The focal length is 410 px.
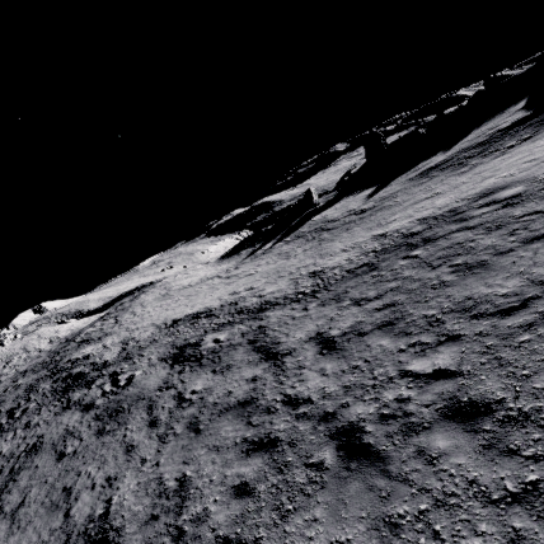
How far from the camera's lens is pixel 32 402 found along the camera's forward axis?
22.5 meters

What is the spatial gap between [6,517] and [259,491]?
9545mm

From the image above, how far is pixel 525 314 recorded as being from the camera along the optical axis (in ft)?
23.5

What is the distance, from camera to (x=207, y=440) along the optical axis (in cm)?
1000

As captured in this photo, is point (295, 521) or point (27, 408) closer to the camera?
point (295, 521)

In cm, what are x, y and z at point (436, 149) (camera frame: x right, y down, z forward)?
(1663, -1237, 3950)

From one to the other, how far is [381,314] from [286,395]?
331cm

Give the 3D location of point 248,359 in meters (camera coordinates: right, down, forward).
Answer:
(-0.72, 2.78, 13.37)

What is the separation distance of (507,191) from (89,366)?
887 inches

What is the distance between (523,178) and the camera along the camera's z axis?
14.7 meters

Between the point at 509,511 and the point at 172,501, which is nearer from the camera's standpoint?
the point at 509,511

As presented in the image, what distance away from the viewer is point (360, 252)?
1841cm

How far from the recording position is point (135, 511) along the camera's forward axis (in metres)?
9.15

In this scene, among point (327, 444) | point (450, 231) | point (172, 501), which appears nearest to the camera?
point (327, 444)

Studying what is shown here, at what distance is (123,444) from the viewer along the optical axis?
12.7 m

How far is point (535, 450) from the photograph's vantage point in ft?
15.9

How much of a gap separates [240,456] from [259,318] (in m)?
8.46

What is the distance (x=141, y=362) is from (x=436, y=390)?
15755 mm

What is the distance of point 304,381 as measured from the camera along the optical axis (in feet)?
32.1

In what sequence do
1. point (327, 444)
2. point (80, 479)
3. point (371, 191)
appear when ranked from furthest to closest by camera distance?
point (371, 191) → point (80, 479) → point (327, 444)

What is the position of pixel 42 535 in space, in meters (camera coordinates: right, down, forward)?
(-5.51, 6.34, 10.50)

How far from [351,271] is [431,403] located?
984cm

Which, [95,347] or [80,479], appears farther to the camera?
[95,347]
